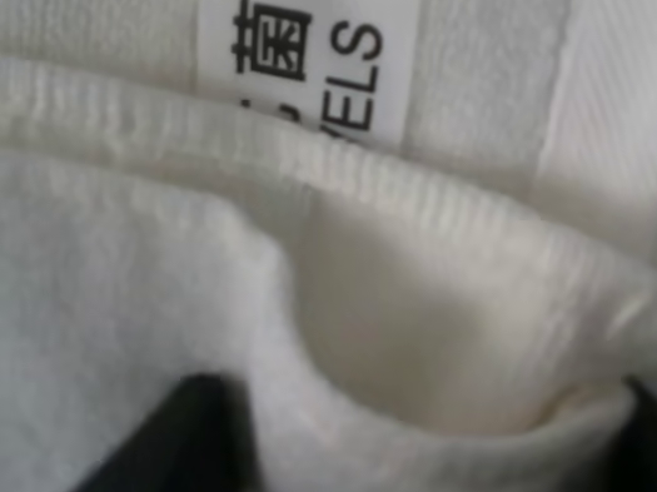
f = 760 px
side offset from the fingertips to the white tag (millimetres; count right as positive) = -12
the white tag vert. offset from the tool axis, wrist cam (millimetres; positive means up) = +54
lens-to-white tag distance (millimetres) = 105
